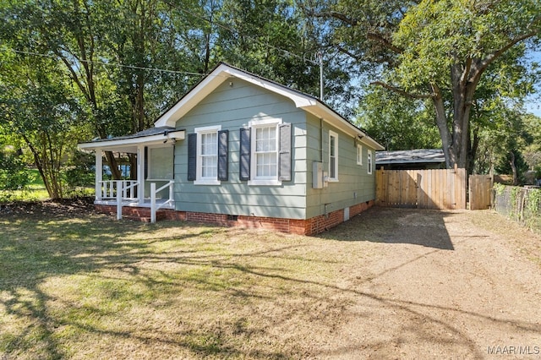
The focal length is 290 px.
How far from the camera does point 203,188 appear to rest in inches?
317

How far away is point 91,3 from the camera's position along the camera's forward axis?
1159 centimetres

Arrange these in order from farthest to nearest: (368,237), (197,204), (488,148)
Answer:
(488,148) → (197,204) → (368,237)

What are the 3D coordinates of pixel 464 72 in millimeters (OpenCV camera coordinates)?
(9465, -5258, 13969)

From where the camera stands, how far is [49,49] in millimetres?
11414

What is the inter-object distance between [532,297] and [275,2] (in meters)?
16.9

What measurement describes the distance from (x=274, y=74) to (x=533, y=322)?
1403 cm

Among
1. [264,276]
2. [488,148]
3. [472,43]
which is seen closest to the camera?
[264,276]

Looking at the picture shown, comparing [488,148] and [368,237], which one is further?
[488,148]

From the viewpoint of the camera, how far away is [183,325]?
285 cm

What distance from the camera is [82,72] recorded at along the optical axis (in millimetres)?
13516

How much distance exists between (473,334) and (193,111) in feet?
25.5

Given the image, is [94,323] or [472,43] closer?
[94,323]

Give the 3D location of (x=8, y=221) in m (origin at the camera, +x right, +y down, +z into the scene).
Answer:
(-7.88, 1.26, 8.62)

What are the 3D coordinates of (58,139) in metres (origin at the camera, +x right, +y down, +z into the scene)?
(-9.27, -1.76, 12.53)

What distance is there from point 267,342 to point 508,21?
1296cm

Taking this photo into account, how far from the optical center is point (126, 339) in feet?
8.64

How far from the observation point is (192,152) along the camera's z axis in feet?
26.8

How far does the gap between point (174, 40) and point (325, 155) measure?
11.1 m

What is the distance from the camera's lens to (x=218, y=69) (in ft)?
24.3

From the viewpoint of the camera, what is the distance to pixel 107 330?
2.78 meters

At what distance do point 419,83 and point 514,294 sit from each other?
10.8 meters
